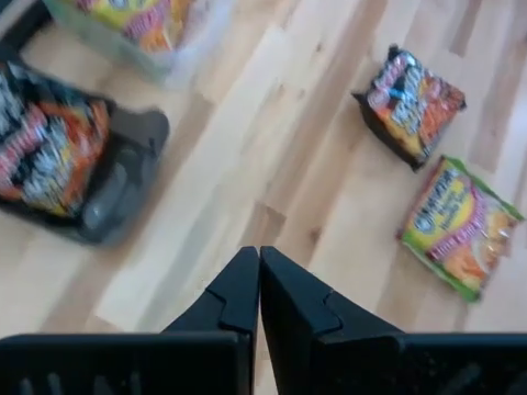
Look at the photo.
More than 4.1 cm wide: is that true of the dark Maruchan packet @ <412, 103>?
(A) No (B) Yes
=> (B) Yes
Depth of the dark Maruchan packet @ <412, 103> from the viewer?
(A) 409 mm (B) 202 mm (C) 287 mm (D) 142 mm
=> (A) 409 mm
